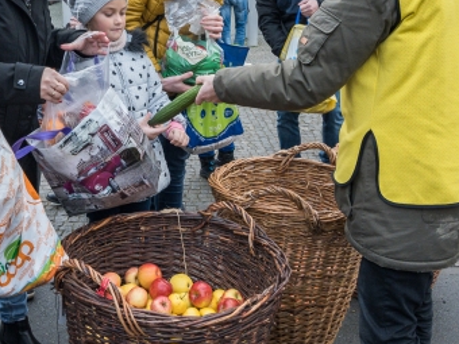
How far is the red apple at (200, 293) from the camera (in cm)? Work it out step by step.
Endpoints: (200, 280), (200, 308)
Physical size ≈ 9.9 cm
Apparent size = 308 - 280 = 28 px
Focal length ≈ 640 px
Distance = focal length * physical size / apparent size = 640 * 9.9 / 28 = 226.3 cm
